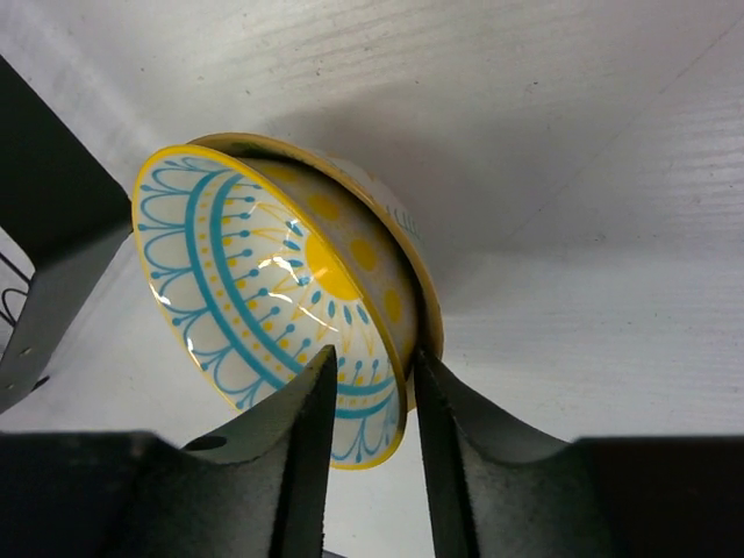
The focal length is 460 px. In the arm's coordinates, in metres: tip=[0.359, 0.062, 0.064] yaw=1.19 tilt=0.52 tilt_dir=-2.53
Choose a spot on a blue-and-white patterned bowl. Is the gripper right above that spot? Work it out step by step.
Blue-and-white patterned bowl: pixel (270, 267)
Going straight down, the gripper lands at: (435, 261)
Gap right in the image ~ -0.061 m
Gap up in the image ~ -0.003 m
Image right, in the arm's axes = (cos(yaw), sin(yaw)) = (cos(1.19), sin(1.19)) = (0.372, 0.928)
Image up, in the arm's axes = (-sin(yaw), cos(yaw)) = (-0.928, 0.372)
Move = gap right * image right + gap up * image up = -0.061 * (0.372, 0.928) + (-0.003) * (-0.928, 0.372) = (-0.020, -0.058) m
Target = tip + move = (0.359, 0.062) + (-0.020, -0.058) = (0.339, 0.004) m
Distance to move = sqrt((-0.020)**2 + (-0.058)**2) = 0.061 m
Lined up (within 0.02 m)? 0.061 >= 0.02, so no
